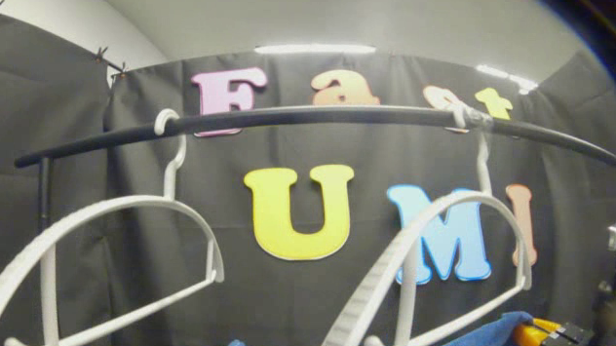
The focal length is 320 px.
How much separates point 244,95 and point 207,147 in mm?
290

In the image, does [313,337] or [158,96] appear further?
[158,96]

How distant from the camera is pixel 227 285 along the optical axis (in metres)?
0.770

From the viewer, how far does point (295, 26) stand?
275.2 cm

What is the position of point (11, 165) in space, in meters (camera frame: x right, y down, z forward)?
(-0.793, -0.086, 0.581)

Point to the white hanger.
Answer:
(419, 283)

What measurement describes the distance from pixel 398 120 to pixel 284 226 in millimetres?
648

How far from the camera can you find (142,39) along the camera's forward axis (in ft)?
7.918

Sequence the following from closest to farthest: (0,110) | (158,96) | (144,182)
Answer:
(0,110), (144,182), (158,96)

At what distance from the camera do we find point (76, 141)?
27.0cm

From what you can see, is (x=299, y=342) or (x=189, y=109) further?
(x=189, y=109)

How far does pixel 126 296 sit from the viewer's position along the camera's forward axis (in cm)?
75.7

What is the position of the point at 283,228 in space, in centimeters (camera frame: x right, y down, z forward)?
(-6.8, 17.5, 85.9)

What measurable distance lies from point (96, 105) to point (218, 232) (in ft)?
2.650

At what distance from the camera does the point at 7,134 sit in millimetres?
585

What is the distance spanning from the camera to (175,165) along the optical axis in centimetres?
29.5

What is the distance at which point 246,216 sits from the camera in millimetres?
881

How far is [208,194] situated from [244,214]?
0.458ft

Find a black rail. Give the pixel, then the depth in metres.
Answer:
(322, 116), 0.271 metres
